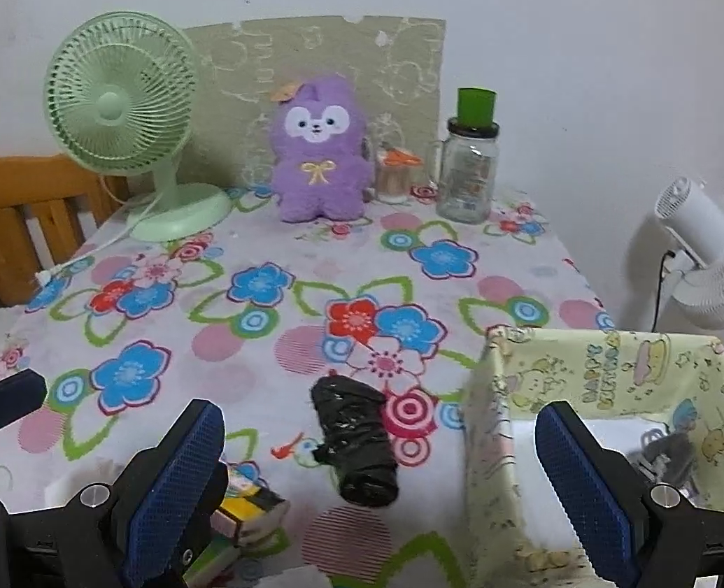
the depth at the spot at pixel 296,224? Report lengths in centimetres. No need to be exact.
That's 59 cm.
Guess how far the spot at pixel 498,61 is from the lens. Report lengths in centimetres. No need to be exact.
Estimated at 59 cm.
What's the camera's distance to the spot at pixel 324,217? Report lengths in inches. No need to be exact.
Depth: 24 in.
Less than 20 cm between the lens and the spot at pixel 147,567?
Yes
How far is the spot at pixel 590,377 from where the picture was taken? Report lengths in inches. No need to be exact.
The spot at pixel 590,377 sits about 11 in away.
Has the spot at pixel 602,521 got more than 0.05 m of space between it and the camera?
Yes
